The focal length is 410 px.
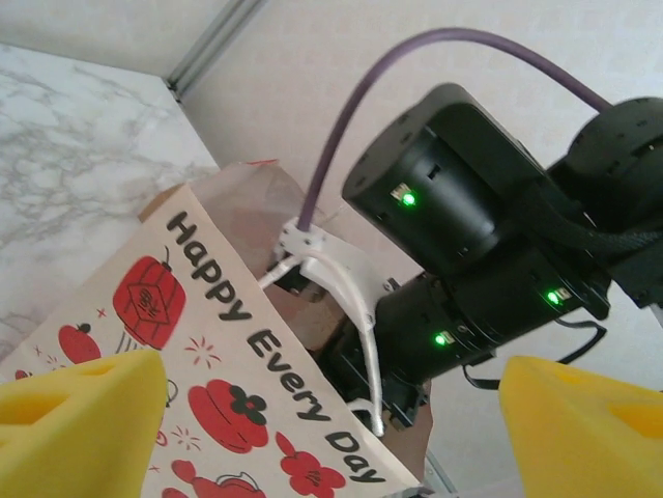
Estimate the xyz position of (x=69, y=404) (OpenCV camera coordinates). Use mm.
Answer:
(-44, 26, 67)

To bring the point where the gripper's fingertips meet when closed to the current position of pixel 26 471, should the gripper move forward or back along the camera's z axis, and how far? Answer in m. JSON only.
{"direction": "back", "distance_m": 0.040}

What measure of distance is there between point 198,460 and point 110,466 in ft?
0.759

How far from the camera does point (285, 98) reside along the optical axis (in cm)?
72.1

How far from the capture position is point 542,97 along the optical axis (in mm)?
565

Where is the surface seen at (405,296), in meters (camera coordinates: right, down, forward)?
(0.042, 0.027, 0.226)

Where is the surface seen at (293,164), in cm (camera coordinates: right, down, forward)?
(-6.7, -15.1, 74.2)

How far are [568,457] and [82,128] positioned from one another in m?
0.615

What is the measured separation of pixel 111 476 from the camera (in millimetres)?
74

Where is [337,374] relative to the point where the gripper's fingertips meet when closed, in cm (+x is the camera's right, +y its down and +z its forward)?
(0.3, 3.9, 12.5)

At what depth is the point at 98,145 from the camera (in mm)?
531

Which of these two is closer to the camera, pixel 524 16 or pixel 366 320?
pixel 366 320

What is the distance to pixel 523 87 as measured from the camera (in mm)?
572

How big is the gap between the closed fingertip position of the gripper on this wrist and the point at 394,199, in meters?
0.092

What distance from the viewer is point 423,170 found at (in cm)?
16.3

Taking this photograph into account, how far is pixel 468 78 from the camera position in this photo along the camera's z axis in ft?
1.961

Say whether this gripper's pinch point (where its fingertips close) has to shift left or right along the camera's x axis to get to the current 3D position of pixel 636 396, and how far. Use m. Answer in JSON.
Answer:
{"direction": "right", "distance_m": 0.053}

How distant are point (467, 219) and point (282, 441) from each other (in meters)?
0.170

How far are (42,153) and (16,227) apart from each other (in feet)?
0.372

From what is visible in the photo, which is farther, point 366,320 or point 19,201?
point 19,201

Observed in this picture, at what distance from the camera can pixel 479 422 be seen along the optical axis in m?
0.703

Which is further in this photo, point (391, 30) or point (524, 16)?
point (391, 30)

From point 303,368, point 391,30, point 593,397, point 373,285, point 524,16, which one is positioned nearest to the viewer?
point 593,397

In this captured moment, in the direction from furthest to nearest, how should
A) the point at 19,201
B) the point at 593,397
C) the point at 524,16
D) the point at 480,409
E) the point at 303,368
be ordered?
1. the point at 480,409
2. the point at 524,16
3. the point at 19,201
4. the point at 303,368
5. the point at 593,397

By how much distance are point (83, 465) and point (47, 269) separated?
40.8cm

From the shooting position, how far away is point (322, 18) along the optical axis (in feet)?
2.182

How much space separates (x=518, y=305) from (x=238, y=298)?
142 mm
